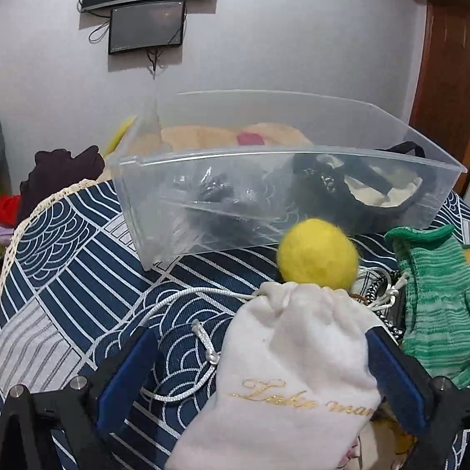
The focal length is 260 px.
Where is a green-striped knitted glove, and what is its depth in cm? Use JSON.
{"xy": [441, 305], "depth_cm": 10.7}
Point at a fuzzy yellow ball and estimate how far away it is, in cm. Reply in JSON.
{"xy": [317, 254], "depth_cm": 12.5}
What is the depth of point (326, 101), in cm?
24.1
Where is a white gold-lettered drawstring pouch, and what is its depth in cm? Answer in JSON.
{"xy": [285, 388], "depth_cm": 8.5}
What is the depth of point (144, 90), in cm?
106.4
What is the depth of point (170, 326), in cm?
12.8
